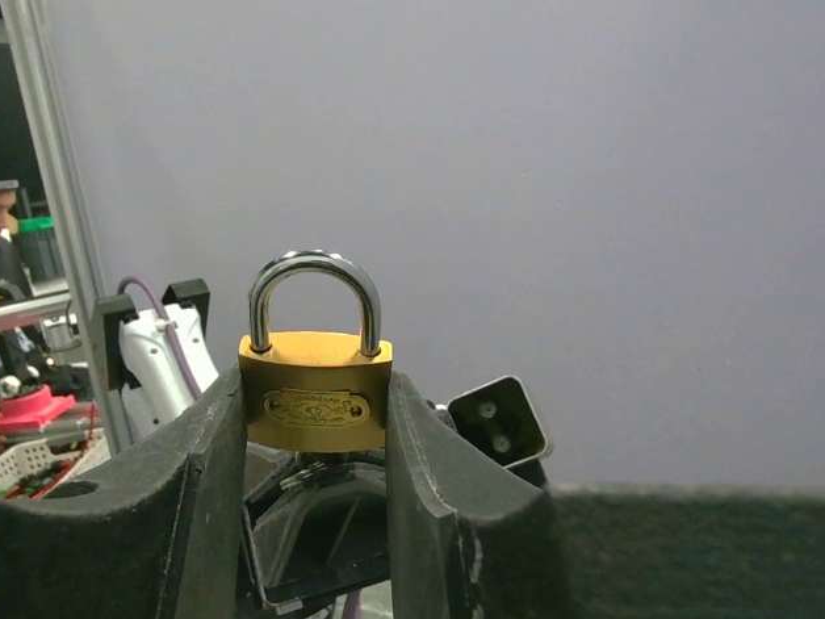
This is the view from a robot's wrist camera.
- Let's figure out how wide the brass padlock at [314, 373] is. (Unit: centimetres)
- approximately 3.6 centimetres
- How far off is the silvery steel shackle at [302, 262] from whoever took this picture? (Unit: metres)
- approximately 0.122 metres
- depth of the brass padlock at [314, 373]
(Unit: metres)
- approximately 0.129 metres
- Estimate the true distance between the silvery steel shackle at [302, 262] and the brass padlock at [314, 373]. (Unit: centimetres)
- approximately 2.6 centimetres
